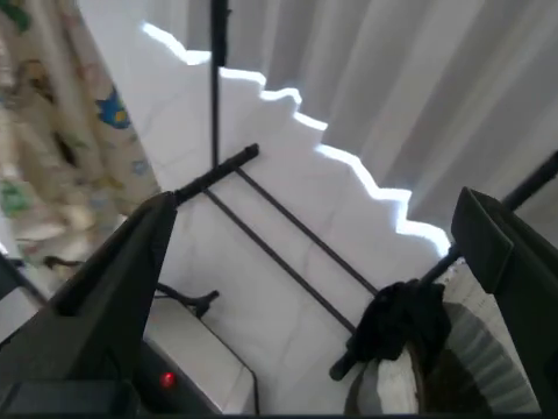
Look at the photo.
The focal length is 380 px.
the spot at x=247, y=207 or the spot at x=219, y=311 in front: The spot at x=219, y=311
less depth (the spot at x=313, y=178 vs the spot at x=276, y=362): The spot at x=276, y=362
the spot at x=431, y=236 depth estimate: 1.28 meters
